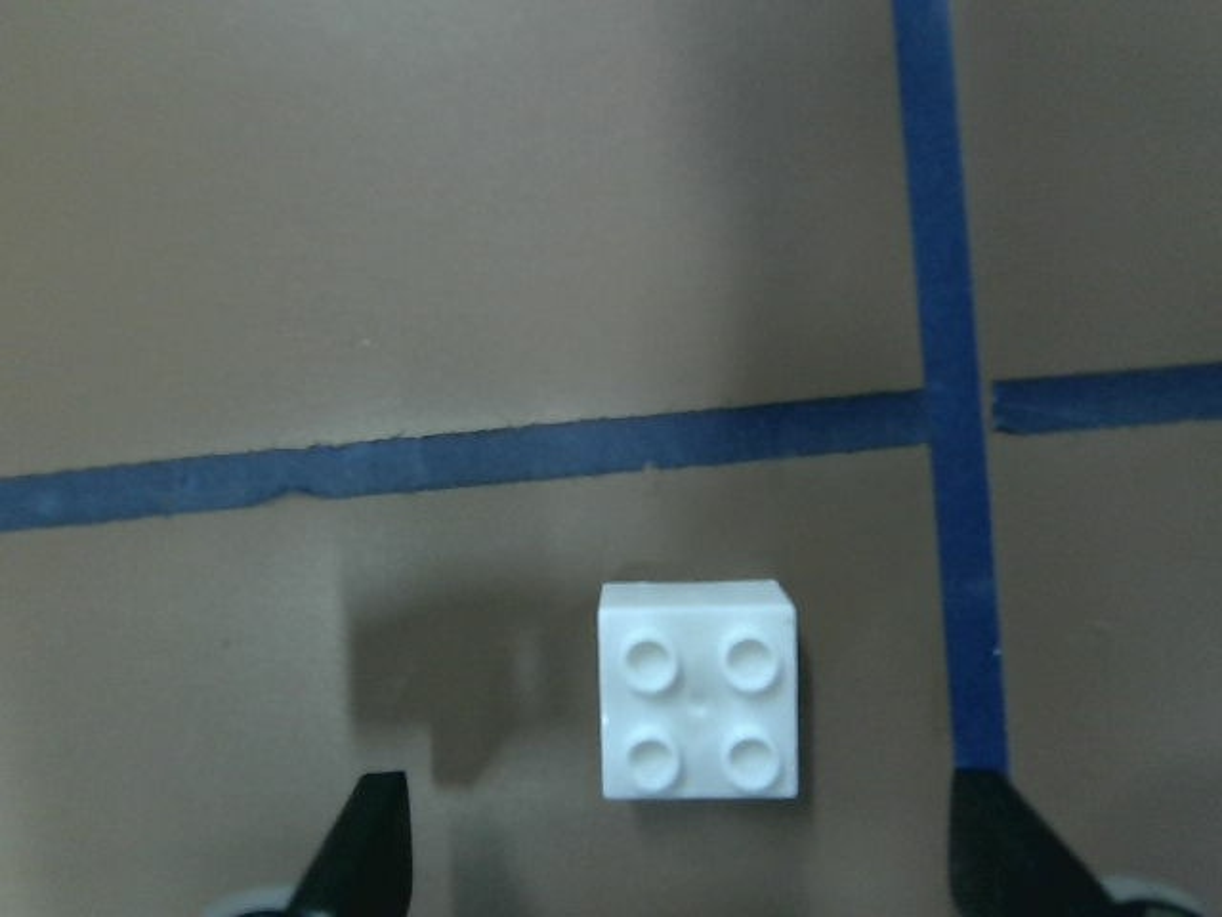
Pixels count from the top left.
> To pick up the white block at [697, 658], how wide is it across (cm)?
Around 3.3 cm
